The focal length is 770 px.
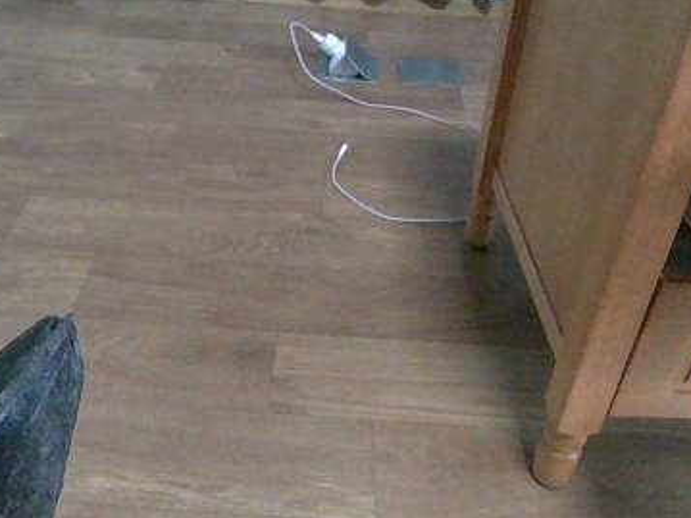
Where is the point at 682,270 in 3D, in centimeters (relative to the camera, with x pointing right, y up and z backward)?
(23.7, -0.7, -55.4)

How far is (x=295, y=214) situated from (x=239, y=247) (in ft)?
0.35

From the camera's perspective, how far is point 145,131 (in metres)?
1.22

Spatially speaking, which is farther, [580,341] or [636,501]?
[636,501]

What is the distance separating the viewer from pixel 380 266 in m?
0.98

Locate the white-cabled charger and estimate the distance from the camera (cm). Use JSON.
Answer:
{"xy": [335, 47], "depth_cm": 146.0}

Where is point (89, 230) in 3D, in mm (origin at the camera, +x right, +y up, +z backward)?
(-341, 39, -1009)

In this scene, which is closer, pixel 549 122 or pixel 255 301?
pixel 549 122

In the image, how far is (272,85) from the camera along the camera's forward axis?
137.0cm

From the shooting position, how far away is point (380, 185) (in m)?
1.14

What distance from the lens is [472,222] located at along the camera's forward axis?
1.01m

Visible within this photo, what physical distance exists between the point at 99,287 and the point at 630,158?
0.64m

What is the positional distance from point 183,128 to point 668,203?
34.56 inches

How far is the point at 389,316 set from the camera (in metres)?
0.92

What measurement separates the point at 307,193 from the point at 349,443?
0.44 metres

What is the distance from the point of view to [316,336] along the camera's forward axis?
0.88m

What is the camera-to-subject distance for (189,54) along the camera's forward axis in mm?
1453
